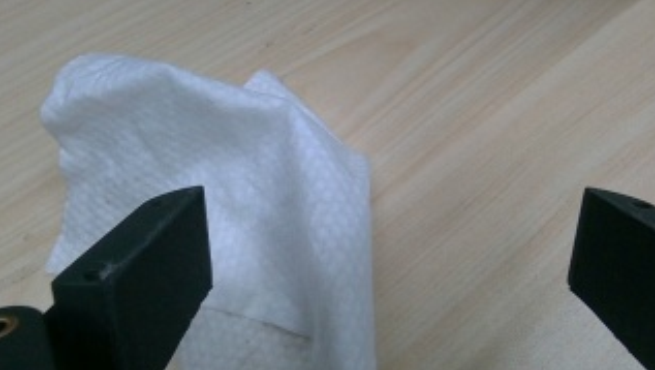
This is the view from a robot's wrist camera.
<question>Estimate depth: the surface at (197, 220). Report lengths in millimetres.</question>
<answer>Roughly 91 millimetres from the viewpoint.</answer>
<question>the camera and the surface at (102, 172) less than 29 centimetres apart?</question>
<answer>yes</answer>
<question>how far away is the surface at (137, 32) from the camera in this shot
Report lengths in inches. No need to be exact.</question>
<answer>9 inches.</answer>
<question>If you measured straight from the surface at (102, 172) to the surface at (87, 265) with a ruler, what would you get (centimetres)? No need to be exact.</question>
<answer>Roughly 11 centimetres.</answer>
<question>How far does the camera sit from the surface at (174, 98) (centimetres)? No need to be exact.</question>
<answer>The surface at (174, 98) sits about 15 centimetres away.</answer>
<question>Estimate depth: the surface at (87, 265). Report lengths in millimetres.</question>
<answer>Looks like 70 millimetres.</answer>
